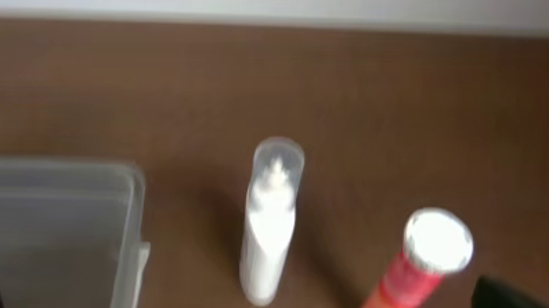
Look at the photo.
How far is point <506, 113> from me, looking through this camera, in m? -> 0.529 metres
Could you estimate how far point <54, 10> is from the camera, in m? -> 0.577 metres
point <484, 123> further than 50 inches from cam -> no
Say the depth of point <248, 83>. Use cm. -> 52.2 centimetres
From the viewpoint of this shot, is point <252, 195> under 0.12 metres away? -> no
